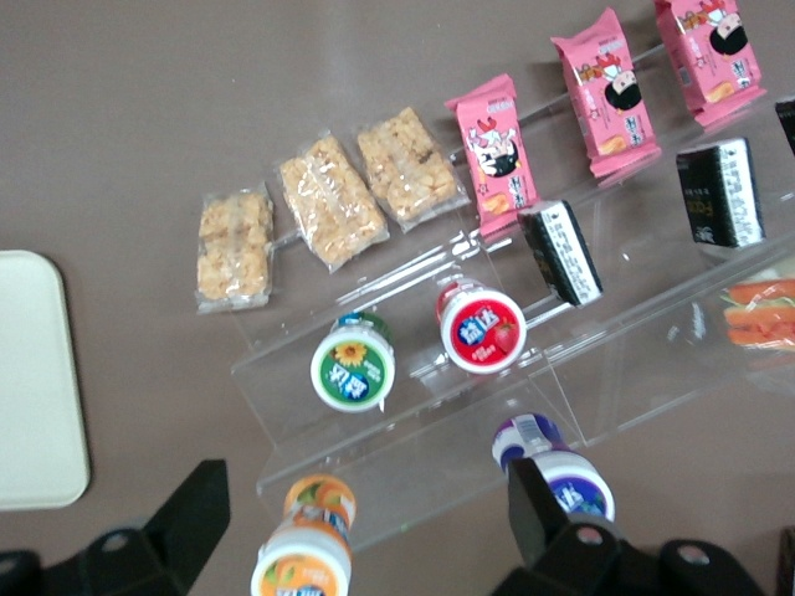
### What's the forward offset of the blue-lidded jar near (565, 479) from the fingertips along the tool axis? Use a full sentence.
Moving straight along its axis, the tool tip reaches the level of the blue-lidded jar near (565, 479) after 10.1 cm.

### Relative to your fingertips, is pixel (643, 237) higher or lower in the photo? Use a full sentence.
Pixel (643, 237) is higher in the photo.

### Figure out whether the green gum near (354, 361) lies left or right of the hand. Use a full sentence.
From the hand's current position, the green gum near (354, 361) is to the left.

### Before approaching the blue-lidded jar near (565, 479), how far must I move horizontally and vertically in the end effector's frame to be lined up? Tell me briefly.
Shift 9.9 cm to the right and 6.0 cm down.

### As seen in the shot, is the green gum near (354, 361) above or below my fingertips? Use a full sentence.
The green gum near (354, 361) appears above the fingertips in the shot.

